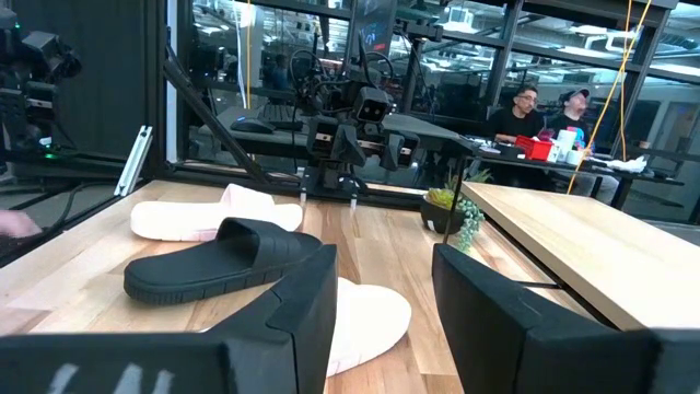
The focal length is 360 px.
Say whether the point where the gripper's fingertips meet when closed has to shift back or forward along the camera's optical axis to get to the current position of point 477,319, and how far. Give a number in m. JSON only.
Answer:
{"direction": "back", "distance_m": 0.033}

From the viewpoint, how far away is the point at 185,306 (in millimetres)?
367

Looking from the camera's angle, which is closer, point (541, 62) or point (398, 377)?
point (398, 377)

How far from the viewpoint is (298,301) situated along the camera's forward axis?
6.8 cm

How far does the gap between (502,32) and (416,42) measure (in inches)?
109.47

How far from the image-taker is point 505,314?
65 millimetres

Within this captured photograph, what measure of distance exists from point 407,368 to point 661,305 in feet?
0.68

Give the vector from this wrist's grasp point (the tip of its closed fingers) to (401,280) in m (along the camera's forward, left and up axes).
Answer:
(0.384, -0.052, -0.096)

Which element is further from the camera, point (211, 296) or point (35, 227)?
point (35, 227)

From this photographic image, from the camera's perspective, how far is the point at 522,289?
2.97 inches

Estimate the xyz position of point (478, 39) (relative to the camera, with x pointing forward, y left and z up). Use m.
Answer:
(3.609, -1.240, 1.616)

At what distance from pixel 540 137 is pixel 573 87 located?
1.66 m

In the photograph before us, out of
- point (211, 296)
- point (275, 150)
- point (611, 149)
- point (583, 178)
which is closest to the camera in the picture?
point (211, 296)

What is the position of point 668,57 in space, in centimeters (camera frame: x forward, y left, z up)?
(384.1, -340.3, 153.5)

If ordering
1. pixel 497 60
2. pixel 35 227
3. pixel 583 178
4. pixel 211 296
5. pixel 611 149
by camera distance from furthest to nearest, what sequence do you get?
pixel 497 60
pixel 611 149
pixel 583 178
pixel 35 227
pixel 211 296

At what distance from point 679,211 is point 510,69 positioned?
280.5cm

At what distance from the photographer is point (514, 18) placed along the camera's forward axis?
3.56 metres

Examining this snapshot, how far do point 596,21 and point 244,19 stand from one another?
3.54m

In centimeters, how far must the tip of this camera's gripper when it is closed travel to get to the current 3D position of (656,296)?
23.2

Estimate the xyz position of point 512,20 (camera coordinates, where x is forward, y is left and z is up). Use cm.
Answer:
(357.1, -157.4, 180.3)

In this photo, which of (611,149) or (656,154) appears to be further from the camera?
(656,154)

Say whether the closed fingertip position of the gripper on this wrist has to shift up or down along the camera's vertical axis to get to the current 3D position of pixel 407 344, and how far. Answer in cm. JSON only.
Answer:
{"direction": "down", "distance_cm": 13.4}

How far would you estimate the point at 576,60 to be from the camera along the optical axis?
3695 millimetres

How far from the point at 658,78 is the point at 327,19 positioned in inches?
145.08

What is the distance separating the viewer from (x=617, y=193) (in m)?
3.07

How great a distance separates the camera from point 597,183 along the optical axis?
2.90 metres

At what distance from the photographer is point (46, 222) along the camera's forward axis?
486mm
